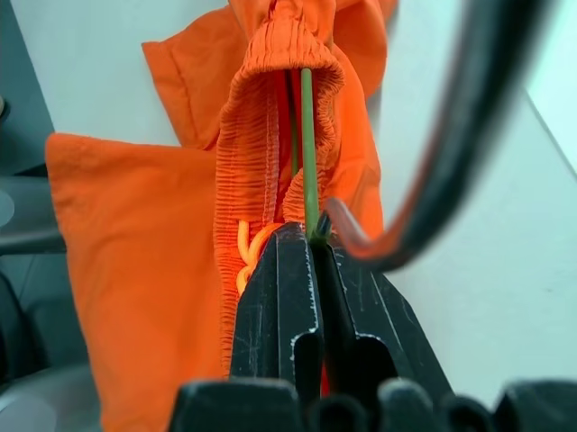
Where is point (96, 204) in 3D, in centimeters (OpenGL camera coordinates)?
(-12.9, 0.7, -24.2)

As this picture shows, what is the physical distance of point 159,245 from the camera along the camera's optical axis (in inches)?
9.32

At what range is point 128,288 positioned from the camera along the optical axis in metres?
0.228

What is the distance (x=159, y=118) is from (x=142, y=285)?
12.6 cm

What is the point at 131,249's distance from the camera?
235 millimetres

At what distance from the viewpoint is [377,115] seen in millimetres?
268

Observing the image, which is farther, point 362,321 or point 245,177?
point 245,177

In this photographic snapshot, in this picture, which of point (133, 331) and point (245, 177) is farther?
point (133, 331)

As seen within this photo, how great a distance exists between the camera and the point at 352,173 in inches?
5.65

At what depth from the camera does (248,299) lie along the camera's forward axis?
67 millimetres

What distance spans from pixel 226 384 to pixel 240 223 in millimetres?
88

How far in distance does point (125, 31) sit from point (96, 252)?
0.183 meters

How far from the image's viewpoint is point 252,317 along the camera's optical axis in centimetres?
6.4

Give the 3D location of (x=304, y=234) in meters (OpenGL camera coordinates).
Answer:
(0.005, -0.005, -0.085)

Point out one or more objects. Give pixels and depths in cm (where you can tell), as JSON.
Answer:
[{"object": "thin wire hanger", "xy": [308, 135]}, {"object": "gathered waistband", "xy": [271, 108], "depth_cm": 12.5}]

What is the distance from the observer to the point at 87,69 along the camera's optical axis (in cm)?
27.7

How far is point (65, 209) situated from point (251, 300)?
22.5 centimetres

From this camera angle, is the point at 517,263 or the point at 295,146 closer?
the point at 295,146
